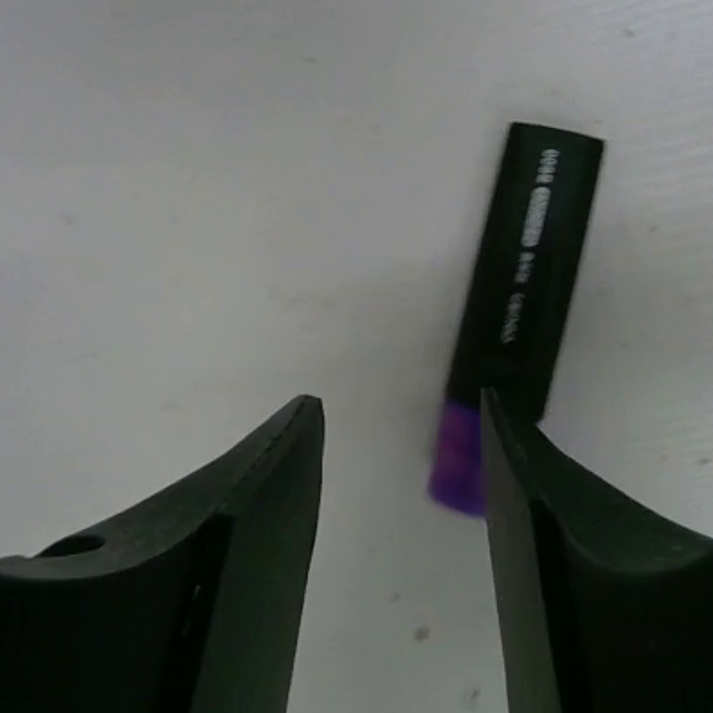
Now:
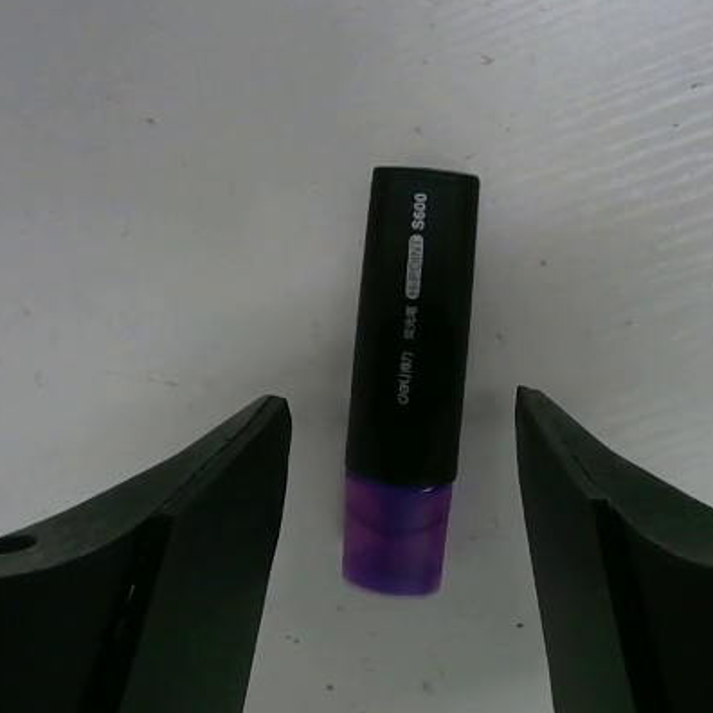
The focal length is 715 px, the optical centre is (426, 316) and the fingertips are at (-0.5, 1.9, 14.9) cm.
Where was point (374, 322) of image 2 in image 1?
[491, 263]
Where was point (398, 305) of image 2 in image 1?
[513, 251]
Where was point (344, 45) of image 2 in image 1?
[498, 7]
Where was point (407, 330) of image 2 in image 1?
[520, 274]
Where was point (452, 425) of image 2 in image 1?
[545, 369]
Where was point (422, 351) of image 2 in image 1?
[531, 296]
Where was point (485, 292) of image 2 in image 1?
[596, 249]
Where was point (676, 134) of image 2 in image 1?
out of view
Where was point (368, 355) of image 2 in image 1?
[481, 293]
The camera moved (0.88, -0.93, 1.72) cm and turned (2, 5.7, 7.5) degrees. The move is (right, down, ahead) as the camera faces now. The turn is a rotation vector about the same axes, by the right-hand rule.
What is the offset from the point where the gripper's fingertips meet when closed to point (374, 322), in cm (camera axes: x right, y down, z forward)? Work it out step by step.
In image 1: (491, 263)
Lens distortion: small
Corrected for the turn = (491, 263) rotated by (-2, -5.7, -7.5) degrees = (414, 285)
Parallax in x = 414 - 374 = 40 px
Pixels from centre = 414 - 426 = -12 px
Depth = (focal length * move right - pixels from centre * move ahead) / parallax = (715 * 0.88 - (-12) * 1.72) / 40 = (629.2 - (-20.64)) / 40 = 649.84 / 40 = 16.2 cm
Right of the camera = (x - centre x) * depth / focal length = (374 - 426) * 16.2 / 715 = -1.2 cm
Down from the camera = (y - centre y) * depth / focal length = (322 - 316) * 16.2 / 715 = 0.1 cm
Offset = (right, down, depth) - fingertips = (-1.2, 0.1, 16.2) - (-0.5, 1.9, 14.9) = (-0.7, -1.8, 1.3) cm
Between the fingers? no
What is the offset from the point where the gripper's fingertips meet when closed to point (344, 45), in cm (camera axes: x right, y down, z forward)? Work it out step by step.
In image 1: (498, 7)
Lens distortion: small
Corrected for the turn = (498, 7) rotated by (-2, -5.7, -7.5) degrees = (388, 35)
Parallax in x = 388 - 344 = 44 px
Pixels from centre = 388 - 426 = -38 px
Depth = (focal length * move right - pixels from centre * move ahead) / parallax = (715 * 0.88 - (-38) * 1.72) / 44 = (629.2 - (-65.36)) / 44 = 694.56 / 44 = 15.8 cm
Right of the camera = (x - centre x) * depth / focal length = (344 - 426) * 15.8 / 715 = -1.8 cm
Down from the camera = (y - centre y) * depth / focal length = (45 - 316) * 15.8 / 715 = -6.0 cm
Offset = (right, down, depth) - fingertips = (-1.8, -6.0, 15.8) - (-0.5, 1.9, 14.9) = (-1.3, -7.9, 0.9) cm
Between the fingers? no
